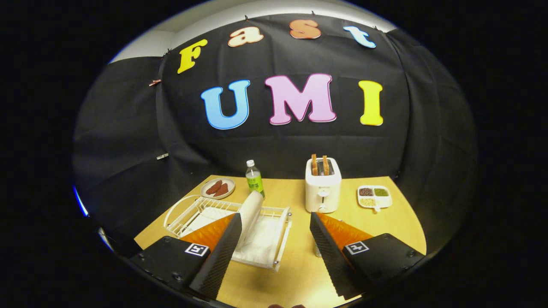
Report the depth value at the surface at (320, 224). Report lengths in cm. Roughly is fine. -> 11 cm
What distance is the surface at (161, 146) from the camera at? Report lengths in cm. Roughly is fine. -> 79 cm
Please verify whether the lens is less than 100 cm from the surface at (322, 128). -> yes
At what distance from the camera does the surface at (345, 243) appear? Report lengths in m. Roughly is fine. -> 0.08 m
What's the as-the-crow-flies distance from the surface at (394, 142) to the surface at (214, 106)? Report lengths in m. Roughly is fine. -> 1.11 m
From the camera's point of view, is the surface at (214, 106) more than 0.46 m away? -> yes
